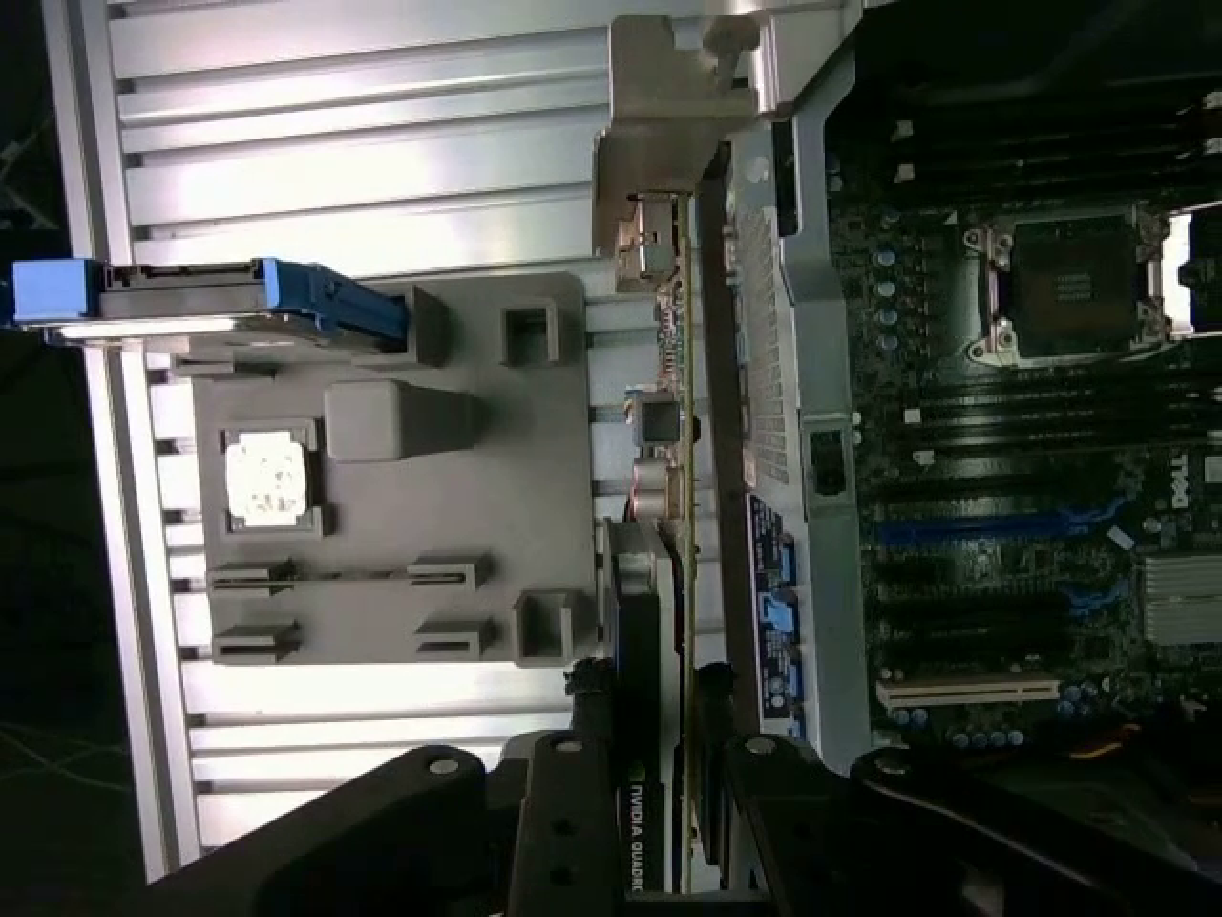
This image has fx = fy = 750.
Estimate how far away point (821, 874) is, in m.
0.077
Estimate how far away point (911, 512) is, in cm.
37.8
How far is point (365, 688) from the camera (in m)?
0.426
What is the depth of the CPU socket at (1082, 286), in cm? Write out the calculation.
Physical span ~ 8.5 cm
Endpoints: (978, 293), (1159, 281)
Apparent span = sqrt((1159 - 978)**2 + (293 - 281)**2) = 181 px
Distance from the camera = focal length * physical span / apparent span = 750 * 8.5 / 181 = 35.2 cm
